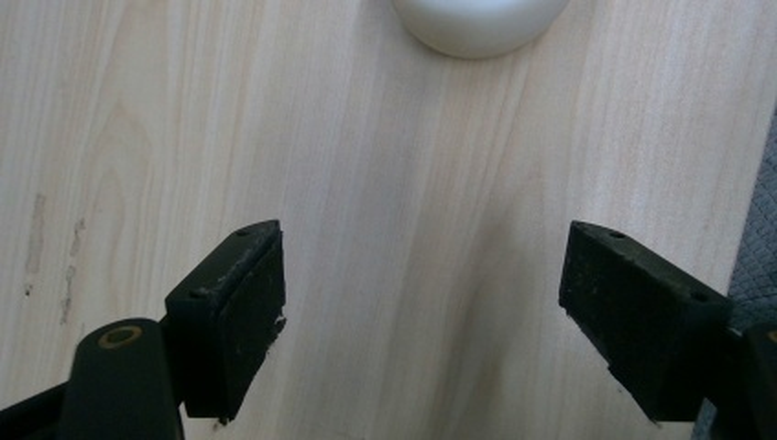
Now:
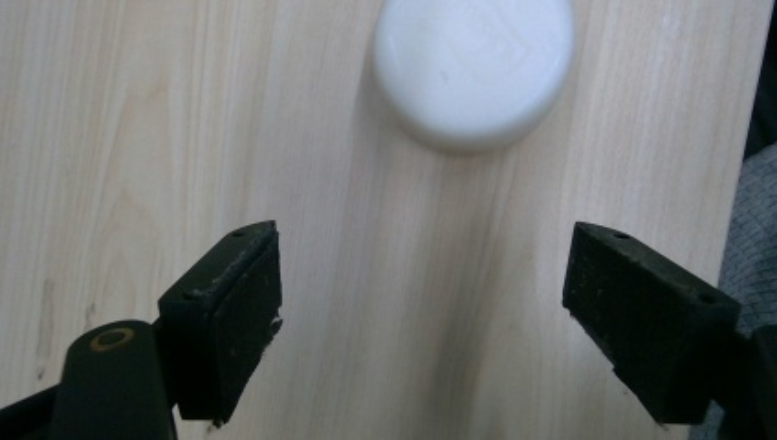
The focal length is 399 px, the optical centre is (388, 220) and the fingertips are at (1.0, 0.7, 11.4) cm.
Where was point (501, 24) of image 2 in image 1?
out of view
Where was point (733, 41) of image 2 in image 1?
out of view
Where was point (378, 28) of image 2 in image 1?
out of view
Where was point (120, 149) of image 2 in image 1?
[116, 59]
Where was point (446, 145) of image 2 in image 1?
[453, 45]
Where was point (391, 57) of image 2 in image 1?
out of view
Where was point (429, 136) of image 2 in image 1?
[436, 29]
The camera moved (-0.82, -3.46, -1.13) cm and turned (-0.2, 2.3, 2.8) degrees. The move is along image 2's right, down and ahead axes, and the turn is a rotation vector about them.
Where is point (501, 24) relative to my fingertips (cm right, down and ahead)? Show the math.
Same point in image 1: out of view, so can't triangulate
Estimated depth: about 12.1 cm
Right of the camera = (x - centre x) * depth / focal length = (501 - 388) * 12.1 / 399 = 3.4 cm
Down from the camera = (y - centre y) * depth / focal length = (24 - 220) * 12.1 / 399 = -5.9 cm
Offset = (right, down, depth) - fingertips = (3.4, -5.9, 12.1) - (1.0, 0.7, 11.4) = (2.4, -6.6, 0.7) cm
Between the fingers? no
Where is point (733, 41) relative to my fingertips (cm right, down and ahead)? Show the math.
Same point in image 1: out of view, so can't triangulate
Estimated depth: about 14.3 cm
Right of the camera: about 12.5 cm
Down from the camera: about -6.5 cm
Offset = (right, down, depth) - fingertips = (12.5, -6.5, 14.3) - (1.0, 0.7, 11.4) = (11.5, -7.2, 2.9) cm
Between the fingers? no
